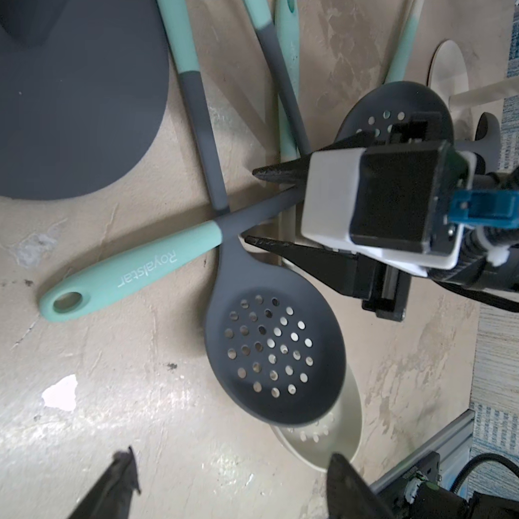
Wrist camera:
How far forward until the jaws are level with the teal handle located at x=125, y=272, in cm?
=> 9.0 cm
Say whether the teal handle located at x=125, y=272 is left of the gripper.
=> yes
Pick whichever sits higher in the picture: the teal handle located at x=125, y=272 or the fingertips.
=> the teal handle located at x=125, y=272
